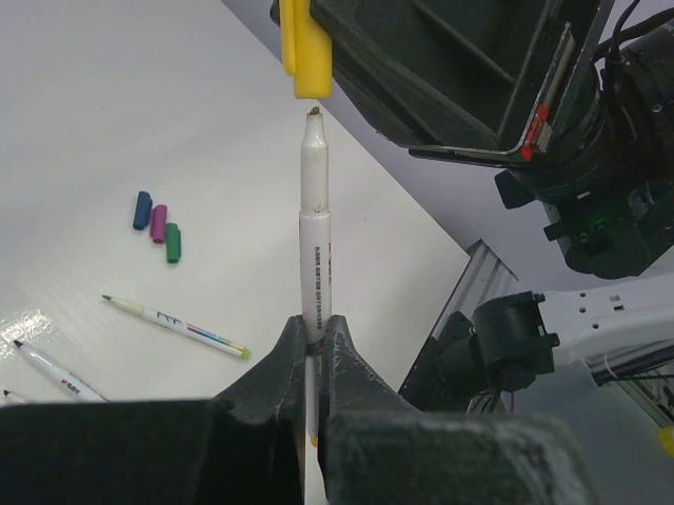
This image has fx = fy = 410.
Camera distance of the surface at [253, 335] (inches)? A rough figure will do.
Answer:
16
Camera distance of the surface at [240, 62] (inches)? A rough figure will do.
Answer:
25
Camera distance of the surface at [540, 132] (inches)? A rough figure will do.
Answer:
6
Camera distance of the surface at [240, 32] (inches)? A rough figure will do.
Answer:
26
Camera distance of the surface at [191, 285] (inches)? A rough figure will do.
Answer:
16
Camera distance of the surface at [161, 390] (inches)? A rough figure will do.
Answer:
13
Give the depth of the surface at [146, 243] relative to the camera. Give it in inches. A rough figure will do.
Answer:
15
